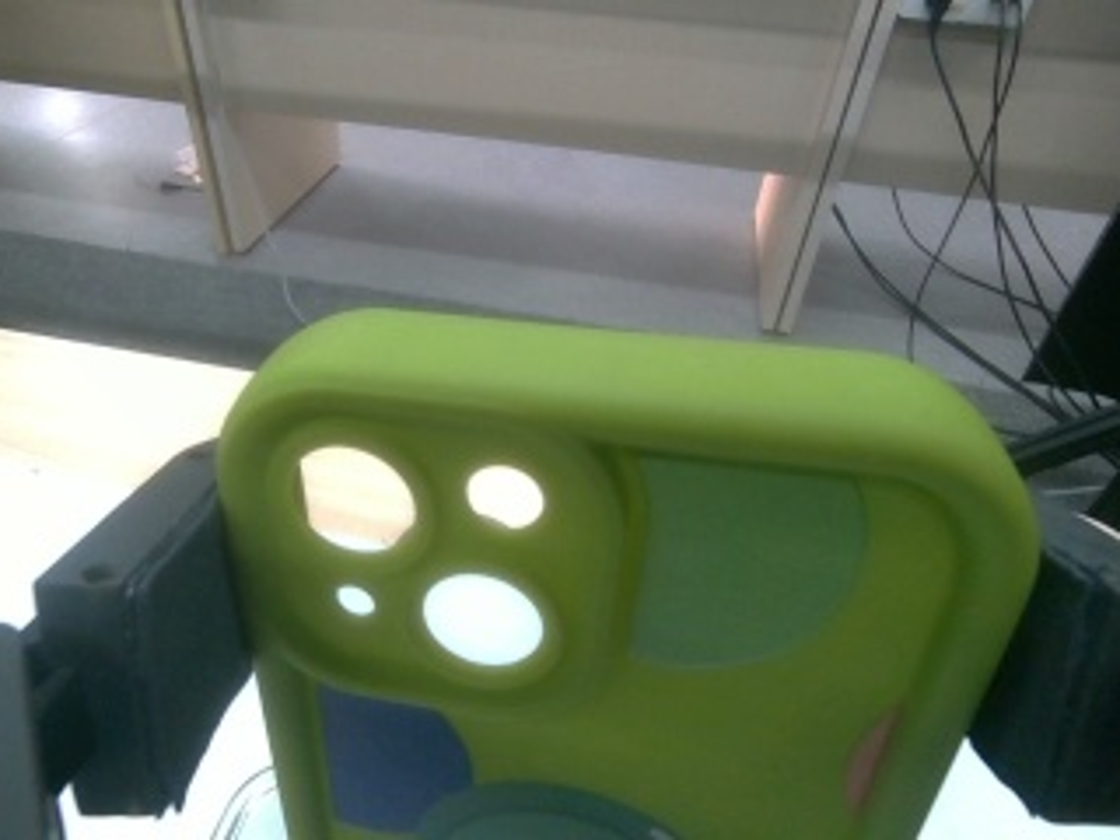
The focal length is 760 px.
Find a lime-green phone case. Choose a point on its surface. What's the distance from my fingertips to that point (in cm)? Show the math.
Where the fingertips would meet: at (557, 465), depth ~ 11.2 cm
Lime-green phone case: at (659, 645), depth ~ 7.8 cm
Forward = object depth - fingertip depth = 7.8 - 11.2 = -3.4 cm
Right of the fingertips ~ 0.8 cm
Down from the fingertips ~ 1.7 cm
Total distance = sqrt(forward**2 + right**2 + down**2) = sqrt((-3.4)**2 + 0.8**2 + 1.7**2) = 3.9 cm
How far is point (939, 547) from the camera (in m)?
0.07
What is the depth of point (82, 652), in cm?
6.7
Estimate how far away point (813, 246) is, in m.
1.42
